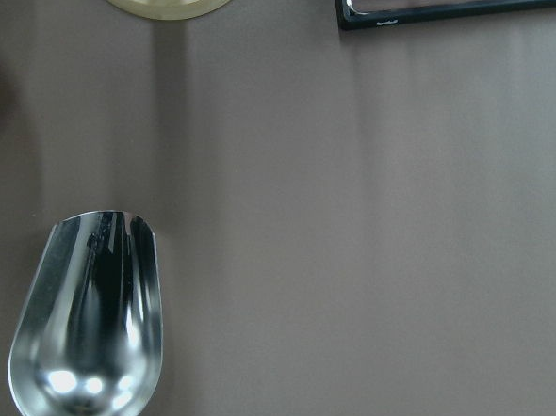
Are the camera and the steel scoop at (87, 323) separated by more than 40 centimeters?
A. No
B. Yes
Answer: A
Estimate how far from the lens point (457, 394) is.
A. 64 centimeters
B. 33 centimeters
Answer: B
How far off is point (110, 167) from whoever took this picture?
A. 54 centimeters
B. 92 centimeters
C. 32 centimeters
D. 18 centimeters
Answer: C
What depth does the camera see point (213, 397) at?
A. 8 centimeters
B. 32 centimeters
C. 16 centimeters
D. 4 centimeters
Answer: B
Camera distance of point (340, 209)?
A. 33 centimeters
B. 55 centimeters
Answer: A
Depth to point (423, 226), please.
A. 92 centimeters
B. 33 centimeters
C. 55 centimeters
D. 20 centimeters
Answer: B
